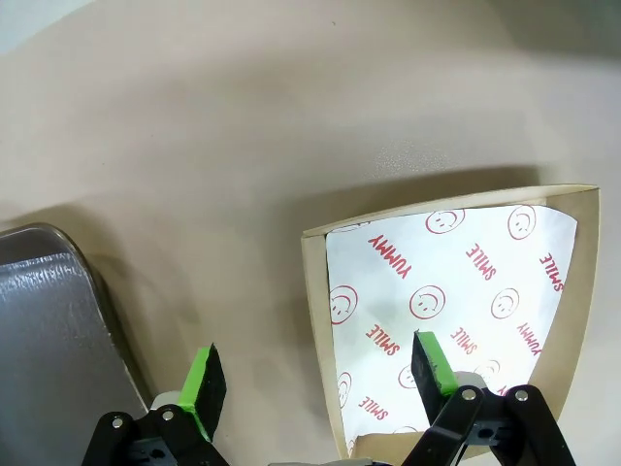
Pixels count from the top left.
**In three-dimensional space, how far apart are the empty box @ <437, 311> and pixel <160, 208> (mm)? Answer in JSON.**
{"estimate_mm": 137}

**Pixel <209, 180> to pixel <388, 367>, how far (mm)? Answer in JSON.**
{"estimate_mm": 125}

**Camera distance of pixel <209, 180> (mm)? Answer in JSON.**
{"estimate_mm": 146}

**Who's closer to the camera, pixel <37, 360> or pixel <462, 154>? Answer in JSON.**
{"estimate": "pixel <462, 154>"}

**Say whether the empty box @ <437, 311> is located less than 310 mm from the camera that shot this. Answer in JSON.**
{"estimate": true}

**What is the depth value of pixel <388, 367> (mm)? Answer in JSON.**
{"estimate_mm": 167}

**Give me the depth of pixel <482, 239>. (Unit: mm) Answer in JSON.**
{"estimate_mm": 148}

